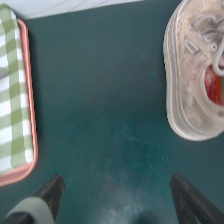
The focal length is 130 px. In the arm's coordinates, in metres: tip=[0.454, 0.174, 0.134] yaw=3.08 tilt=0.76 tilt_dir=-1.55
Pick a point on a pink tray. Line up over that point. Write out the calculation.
Pink tray: at (31, 97)
Spot straight below the gripper: (118, 164)
Gap right in the picture ~ -0.160 m
Gap up in the picture ~ 0.108 m
Picture right, in the arm's axes = (cos(yaw), sin(yaw)) = (cos(3.08), sin(3.08)) = (-0.998, 0.062)
Picture up, in the arm's axes = (-sin(yaw), cos(yaw)) = (-0.062, -0.998)
Move = gap right * picture right + gap up * picture up = -0.160 * (-0.998, 0.062) + 0.108 * (-0.062, -0.998) = (0.153, -0.118) m
New position = tip + move = (0.454, 0.174) + (0.153, -0.118) = (0.607, 0.056) m
Length of the move = sqrt(0.153**2 + (-0.118)**2) = 0.193 m
Lined up already (within 0.02 m)? 0.193 >= 0.02, so no
